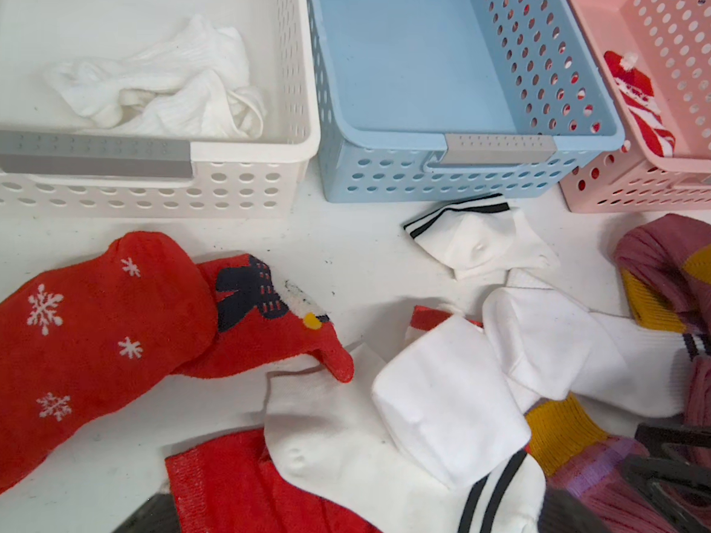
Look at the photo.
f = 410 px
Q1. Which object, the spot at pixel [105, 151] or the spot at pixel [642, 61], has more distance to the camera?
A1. the spot at pixel [642, 61]

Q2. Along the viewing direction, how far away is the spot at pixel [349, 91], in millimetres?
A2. 347 mm

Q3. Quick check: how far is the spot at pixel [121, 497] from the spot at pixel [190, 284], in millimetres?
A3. 108 mm

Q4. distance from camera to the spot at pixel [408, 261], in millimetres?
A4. 301 mm

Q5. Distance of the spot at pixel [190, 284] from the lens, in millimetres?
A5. 231 mm

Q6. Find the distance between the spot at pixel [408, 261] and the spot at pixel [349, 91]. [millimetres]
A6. 148 mm

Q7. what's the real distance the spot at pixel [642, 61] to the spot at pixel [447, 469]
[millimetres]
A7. 508 mm

